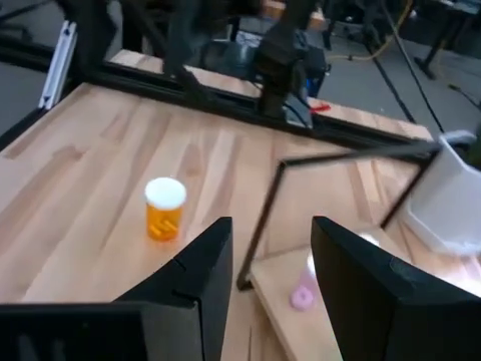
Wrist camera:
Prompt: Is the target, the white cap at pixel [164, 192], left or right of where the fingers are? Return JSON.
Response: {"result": "left"}

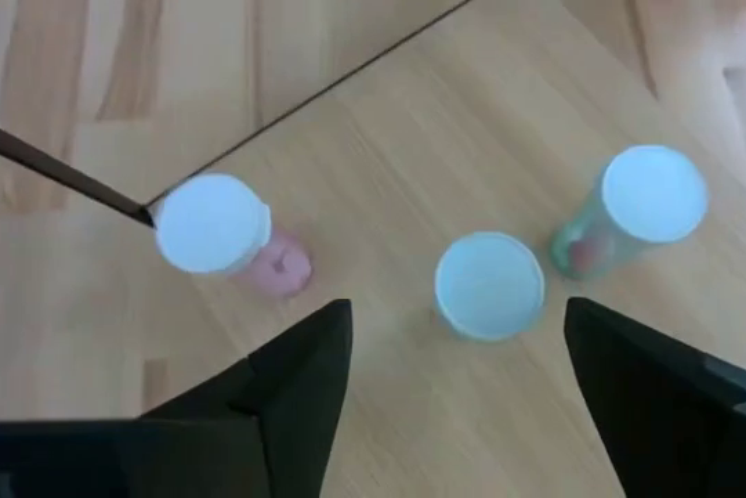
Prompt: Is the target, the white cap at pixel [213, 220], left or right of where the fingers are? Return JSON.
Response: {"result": "left"}

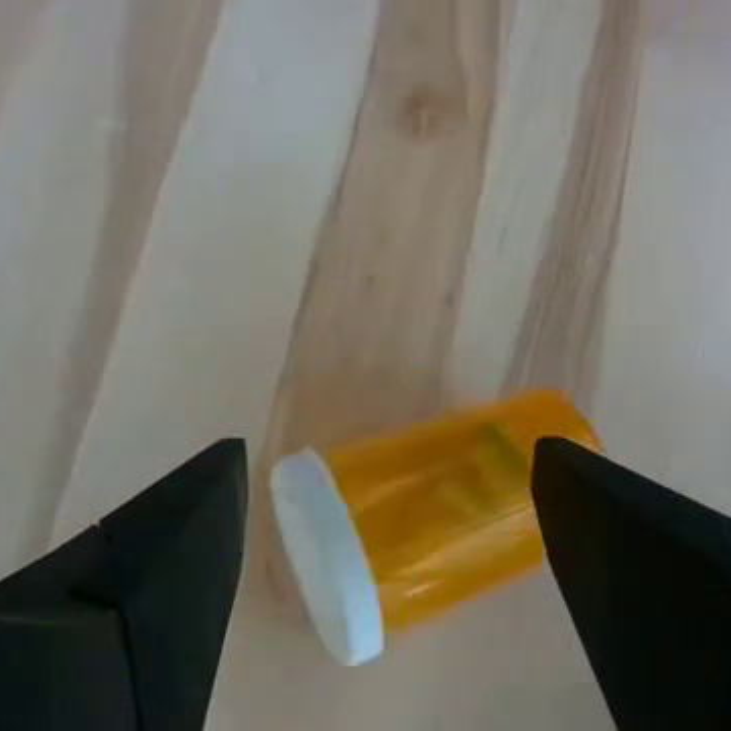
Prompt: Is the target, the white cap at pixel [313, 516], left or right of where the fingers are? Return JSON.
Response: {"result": "left"}

